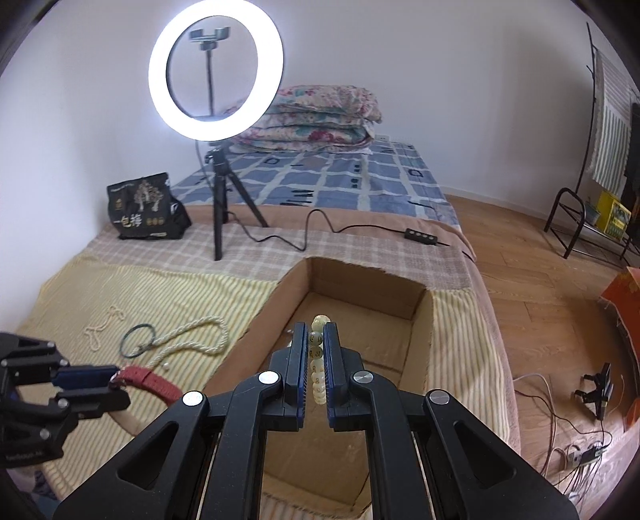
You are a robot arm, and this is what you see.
> Check if the surface at (275,66) is closer to camera than the surface at (511,296).
(a) Yes (b) No
a
> I'd like the distance from the camera to the cardboard box at (360,343).
(a) 11.2 inches (b) 23.1 inches (c) 47.6 inches (d) 98.4 inches
a
> What's the range from the camera to the surface at (243,226)?
(a) 20.2 inches (b) 12.5 inches
a
